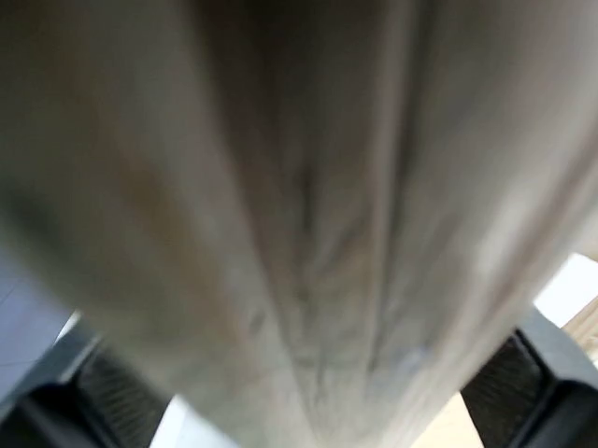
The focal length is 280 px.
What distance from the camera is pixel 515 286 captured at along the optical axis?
86 millimetres

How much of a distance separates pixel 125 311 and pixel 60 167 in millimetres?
51

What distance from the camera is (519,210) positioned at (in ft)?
0.204

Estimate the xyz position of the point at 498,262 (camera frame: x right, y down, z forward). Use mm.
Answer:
(55, 7, 82)

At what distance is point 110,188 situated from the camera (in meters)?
0.054

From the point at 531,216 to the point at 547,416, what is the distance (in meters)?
0.042

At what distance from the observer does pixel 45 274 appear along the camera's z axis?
72mm

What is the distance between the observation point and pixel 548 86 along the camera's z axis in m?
0.051

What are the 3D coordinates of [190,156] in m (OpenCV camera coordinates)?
(-0.021, -0.015, 0.051)

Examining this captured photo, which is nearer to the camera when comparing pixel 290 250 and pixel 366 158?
pixel 366 158

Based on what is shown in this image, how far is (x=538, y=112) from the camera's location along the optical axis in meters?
0.052

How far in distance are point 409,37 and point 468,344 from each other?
0.090 m

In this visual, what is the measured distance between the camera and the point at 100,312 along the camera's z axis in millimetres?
80

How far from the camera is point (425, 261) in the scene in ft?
0.265

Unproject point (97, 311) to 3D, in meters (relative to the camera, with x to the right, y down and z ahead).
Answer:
(-0.058, 0.021, 0.079)

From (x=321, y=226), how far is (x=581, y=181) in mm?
68

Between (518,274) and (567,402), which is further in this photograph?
(518,274)

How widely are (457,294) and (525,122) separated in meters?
0.063

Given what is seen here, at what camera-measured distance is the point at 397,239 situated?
61 millimetres
